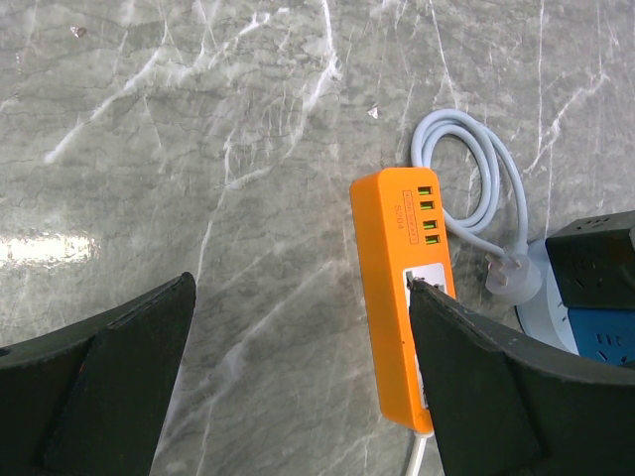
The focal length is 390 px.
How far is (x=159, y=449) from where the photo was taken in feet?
0.604

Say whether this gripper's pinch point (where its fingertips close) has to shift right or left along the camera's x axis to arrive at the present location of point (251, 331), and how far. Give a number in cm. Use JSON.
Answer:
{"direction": "left", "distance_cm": 2.9}

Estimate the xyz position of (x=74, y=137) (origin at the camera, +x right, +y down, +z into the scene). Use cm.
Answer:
(-11.3, -4.9, 18.1)

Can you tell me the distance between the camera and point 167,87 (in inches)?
8.03

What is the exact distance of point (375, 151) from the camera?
0.268 meters

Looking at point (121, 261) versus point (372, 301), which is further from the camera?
point (372, 301)

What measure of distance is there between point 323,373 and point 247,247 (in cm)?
8.8

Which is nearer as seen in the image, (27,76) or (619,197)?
(27,76)

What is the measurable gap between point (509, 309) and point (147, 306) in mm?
299

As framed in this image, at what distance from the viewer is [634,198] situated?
1.493ft

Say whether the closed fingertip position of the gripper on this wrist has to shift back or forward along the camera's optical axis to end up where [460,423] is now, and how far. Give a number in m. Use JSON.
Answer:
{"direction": "back", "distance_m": 0.053}

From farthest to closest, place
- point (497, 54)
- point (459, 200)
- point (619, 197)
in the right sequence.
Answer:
1. point (619, 197)
2. point (497, 54)
3. point (459, 200)

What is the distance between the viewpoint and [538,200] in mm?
358

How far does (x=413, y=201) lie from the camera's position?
0.784 feet

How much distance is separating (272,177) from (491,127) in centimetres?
21.7

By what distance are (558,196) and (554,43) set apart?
0.168 m

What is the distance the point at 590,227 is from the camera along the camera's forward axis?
0.289 metres

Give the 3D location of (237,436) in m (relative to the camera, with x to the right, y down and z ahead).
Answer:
(-0.041, 0.103, 0.203)

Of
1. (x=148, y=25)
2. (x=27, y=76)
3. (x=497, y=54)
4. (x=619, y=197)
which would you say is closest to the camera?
(x=27, y=76)

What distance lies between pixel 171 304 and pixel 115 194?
0.295 ft

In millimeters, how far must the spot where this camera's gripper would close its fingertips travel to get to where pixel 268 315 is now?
76

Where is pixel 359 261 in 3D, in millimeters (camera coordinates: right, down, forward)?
(28, 13, 251)

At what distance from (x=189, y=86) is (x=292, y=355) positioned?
0.160 metres

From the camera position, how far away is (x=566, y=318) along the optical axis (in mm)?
309

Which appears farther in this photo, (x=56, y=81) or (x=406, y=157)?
(x=406, y=157)

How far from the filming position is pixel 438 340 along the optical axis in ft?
0.372

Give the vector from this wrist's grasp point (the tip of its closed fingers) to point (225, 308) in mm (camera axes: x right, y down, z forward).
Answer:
(-42, 19, 57)
